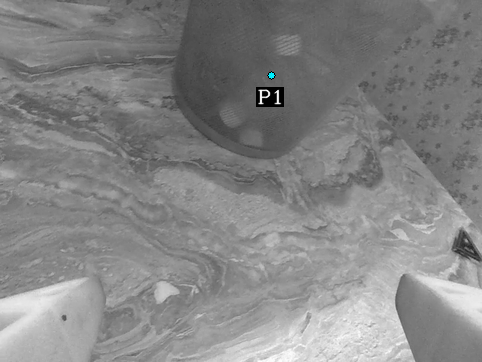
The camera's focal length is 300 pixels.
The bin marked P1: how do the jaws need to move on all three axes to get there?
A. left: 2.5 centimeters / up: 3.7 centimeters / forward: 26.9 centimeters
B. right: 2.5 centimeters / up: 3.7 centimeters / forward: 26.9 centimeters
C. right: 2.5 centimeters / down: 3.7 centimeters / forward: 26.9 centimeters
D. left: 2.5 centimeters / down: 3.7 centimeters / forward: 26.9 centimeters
B
